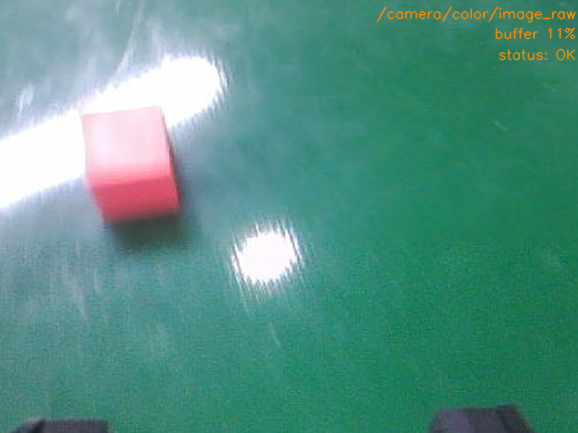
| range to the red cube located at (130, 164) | 318 mm. |
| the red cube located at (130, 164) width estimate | 37 mm. |
